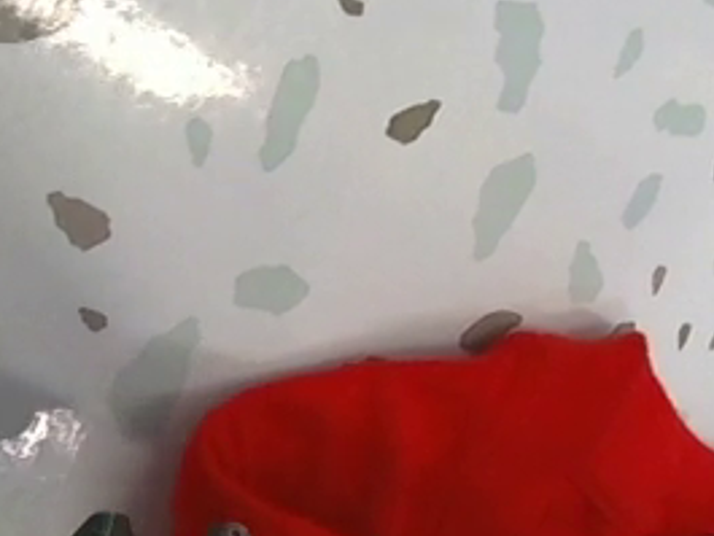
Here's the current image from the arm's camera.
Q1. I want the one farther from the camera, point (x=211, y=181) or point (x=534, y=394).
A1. Point (x=534, y=394).

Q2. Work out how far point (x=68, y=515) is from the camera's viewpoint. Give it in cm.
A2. 16.3 cm.

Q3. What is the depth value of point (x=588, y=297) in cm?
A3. 21.5 cm.

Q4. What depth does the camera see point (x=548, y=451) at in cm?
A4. 20.7 cm.

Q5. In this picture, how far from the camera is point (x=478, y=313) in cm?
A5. 19.9 cm.

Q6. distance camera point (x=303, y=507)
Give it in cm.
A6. 18.1 cm.

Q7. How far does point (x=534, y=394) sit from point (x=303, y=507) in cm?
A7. 5.0 cm.

